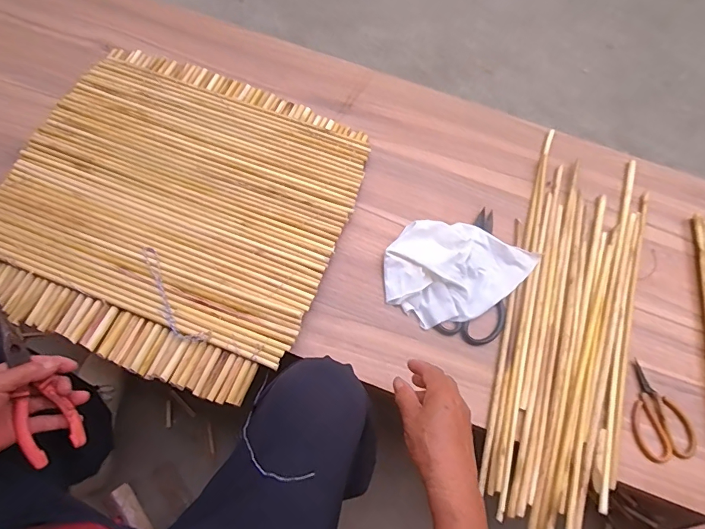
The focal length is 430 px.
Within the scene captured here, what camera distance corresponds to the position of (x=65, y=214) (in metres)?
0.546

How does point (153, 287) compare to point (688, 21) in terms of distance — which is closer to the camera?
point (153, 287)

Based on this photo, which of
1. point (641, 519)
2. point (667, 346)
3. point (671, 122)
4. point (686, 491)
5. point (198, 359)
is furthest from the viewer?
point (671, 122)

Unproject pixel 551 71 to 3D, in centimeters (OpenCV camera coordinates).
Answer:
(50.5, -49.7, 116.0)

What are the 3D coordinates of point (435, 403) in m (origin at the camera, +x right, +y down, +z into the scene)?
(0.073, 0.125, 0.394)

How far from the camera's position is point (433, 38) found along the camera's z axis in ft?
3.696

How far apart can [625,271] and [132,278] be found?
0.673 meters

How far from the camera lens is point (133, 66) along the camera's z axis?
25.65 inches

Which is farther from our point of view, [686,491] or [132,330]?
[686,491]

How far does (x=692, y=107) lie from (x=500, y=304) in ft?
3.139

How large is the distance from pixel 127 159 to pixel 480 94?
881 mm

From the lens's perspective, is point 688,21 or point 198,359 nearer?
point 198,359

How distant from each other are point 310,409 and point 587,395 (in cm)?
37.0

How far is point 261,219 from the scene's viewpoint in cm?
58.5

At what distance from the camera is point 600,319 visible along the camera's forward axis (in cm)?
61.1

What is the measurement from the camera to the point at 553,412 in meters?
0.558

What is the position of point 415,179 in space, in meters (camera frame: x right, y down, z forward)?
(0.093, -0.128, 0.663)

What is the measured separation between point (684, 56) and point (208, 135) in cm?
126.1

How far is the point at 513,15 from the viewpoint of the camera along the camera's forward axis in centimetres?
119.3

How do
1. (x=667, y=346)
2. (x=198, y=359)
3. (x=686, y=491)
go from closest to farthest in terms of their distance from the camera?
(x=198, y=359), (x=686, y=491), (x=667, y=346)

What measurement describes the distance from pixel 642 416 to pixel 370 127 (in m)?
0.539

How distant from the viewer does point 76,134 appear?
1.942 ft

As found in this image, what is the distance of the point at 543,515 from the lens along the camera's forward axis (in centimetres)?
50.8
